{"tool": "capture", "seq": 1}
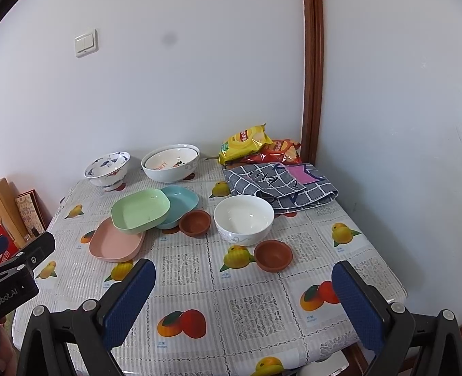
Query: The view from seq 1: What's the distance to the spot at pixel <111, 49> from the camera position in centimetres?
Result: approximately 51.7 centimeters
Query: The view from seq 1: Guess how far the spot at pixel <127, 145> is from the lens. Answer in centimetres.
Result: approximately 71.8 centimeters
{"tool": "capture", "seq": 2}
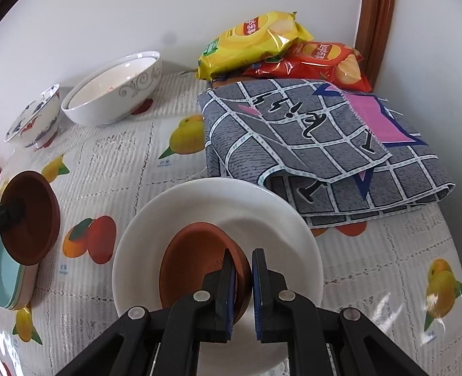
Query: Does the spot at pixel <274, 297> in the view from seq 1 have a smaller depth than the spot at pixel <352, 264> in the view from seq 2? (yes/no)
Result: no
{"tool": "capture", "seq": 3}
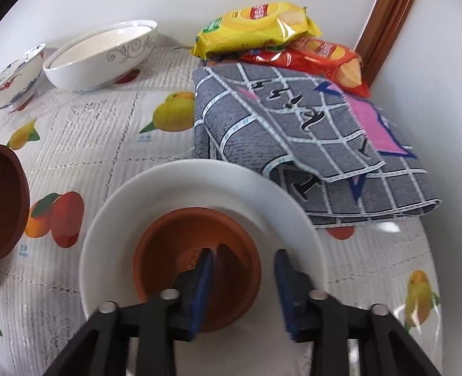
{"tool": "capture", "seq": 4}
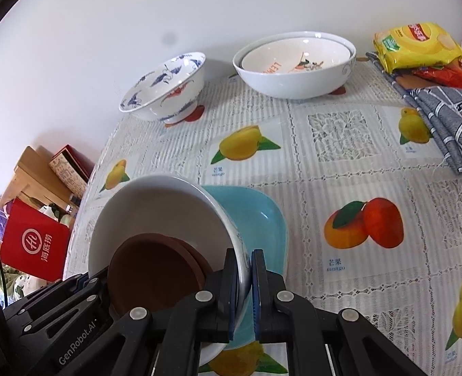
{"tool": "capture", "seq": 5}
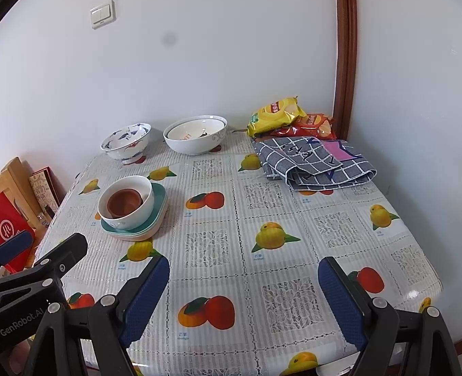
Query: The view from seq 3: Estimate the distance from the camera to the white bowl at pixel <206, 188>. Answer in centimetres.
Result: approximately 11.9 centimeters
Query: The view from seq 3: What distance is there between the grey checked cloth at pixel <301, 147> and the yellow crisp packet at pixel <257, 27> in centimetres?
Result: approximately 20.3 centimeters
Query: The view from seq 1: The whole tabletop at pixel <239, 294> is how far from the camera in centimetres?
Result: approximately 33.2 centimeters
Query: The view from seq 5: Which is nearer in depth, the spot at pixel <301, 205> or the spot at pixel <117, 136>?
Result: the spot at pixel <301, 205>
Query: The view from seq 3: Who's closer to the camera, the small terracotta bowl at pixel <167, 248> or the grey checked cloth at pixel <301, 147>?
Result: the small terracotta bowl
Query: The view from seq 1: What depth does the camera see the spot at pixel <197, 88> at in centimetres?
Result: approximately 67.2 centimeters
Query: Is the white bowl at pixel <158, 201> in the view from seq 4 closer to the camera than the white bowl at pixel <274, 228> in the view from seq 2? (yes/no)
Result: no
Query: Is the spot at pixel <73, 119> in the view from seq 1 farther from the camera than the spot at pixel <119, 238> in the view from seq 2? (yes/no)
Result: yes
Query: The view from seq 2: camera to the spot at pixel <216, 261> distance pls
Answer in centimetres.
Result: approximately 11.4 centimeters
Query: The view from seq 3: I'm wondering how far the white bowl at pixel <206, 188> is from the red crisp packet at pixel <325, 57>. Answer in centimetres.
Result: approximately 27.5 centimeters
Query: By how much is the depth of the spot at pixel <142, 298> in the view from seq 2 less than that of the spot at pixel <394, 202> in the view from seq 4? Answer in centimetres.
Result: 5.5 centimeters
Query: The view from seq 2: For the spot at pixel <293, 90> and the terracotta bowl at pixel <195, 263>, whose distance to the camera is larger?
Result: the spot at pixel <293, 90>
